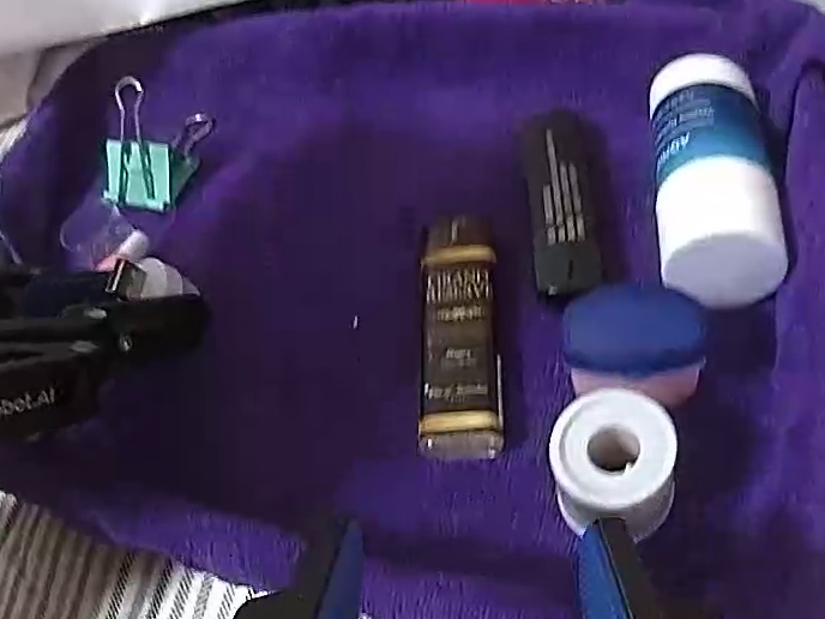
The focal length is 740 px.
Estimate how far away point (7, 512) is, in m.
0.229
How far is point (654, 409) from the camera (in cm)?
16.5
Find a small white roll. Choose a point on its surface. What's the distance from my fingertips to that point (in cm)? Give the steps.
Where the fingertips would meet: pixel (477, 551), depth ≈ 12.9 cm
Small white roll: pixel (612, 445), depth ≈ 16.8 cm
Forward = object depth - fingertip depth = 16.8 - 12.9 = 3.9 cm
Right of the fingertips ≈ 3.1 cm
Down from the fingertips ≈ -1.4 cm
Distance = √(forward² + right² + down²) = √(3.9² + 3.1² + (-1.4)²) = 5.2 cm
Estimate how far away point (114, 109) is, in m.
0.314
